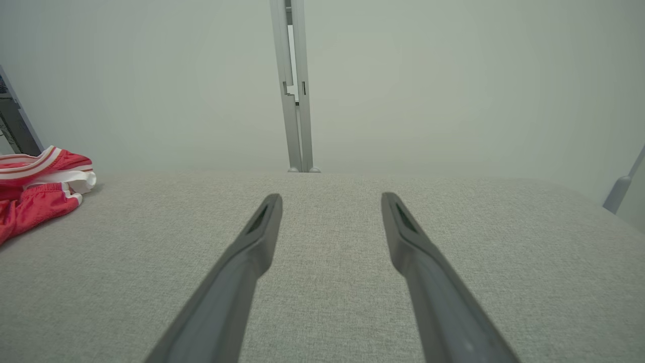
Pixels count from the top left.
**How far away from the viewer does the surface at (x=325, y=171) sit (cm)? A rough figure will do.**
approximately 81 centimeters

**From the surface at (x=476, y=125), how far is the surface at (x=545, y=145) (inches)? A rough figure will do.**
approximately 8 inches

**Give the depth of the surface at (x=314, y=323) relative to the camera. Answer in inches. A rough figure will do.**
approximately 8 inches

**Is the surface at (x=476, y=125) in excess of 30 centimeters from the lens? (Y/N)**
Y

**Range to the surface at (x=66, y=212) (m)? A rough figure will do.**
approximately 0.37 meters

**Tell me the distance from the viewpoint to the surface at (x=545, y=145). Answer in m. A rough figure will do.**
approximately 0.68 meters

